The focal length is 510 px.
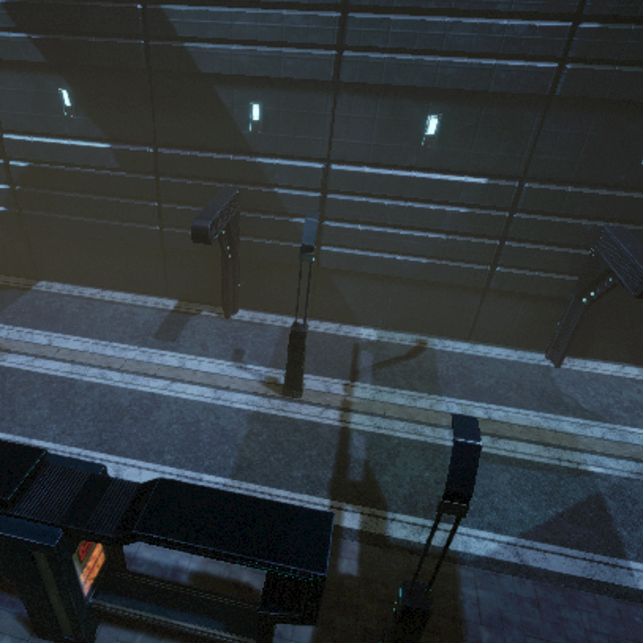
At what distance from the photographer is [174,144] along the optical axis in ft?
56.9

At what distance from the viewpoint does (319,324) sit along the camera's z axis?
65.3 feet

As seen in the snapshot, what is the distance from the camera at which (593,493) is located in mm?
14114

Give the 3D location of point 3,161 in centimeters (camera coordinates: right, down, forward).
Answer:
(-1204, -601, 1806)

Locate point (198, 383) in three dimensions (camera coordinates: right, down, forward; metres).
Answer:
(-4.10, 2.05, 16.02)

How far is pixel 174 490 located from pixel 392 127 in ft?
42.9

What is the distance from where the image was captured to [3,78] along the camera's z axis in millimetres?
16720

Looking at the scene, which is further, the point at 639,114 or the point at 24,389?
the point at 639,114

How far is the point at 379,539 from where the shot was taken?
470 inches

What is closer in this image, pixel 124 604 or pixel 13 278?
pixel 124 604

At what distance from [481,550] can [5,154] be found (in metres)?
20.4

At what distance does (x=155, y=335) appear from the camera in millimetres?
18031

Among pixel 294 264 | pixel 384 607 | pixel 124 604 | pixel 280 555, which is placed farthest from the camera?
pixel 294 264

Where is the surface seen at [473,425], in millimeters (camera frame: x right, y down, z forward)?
(2031, 1469, 7248)

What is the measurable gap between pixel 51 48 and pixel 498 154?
14.5m

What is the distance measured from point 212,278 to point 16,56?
32.3 ft

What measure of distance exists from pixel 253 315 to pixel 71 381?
7.40m

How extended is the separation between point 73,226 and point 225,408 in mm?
10146

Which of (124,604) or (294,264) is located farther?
(294,264)

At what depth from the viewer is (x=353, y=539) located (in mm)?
11814

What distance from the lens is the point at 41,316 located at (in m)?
18.3

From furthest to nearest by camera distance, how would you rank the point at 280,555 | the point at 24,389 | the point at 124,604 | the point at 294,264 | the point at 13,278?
1. the point at 13,278
2. the point at 294,264
3. the point at 24,389
4. the point at 124,604
5. the point at 280,555

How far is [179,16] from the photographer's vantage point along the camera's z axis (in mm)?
15253
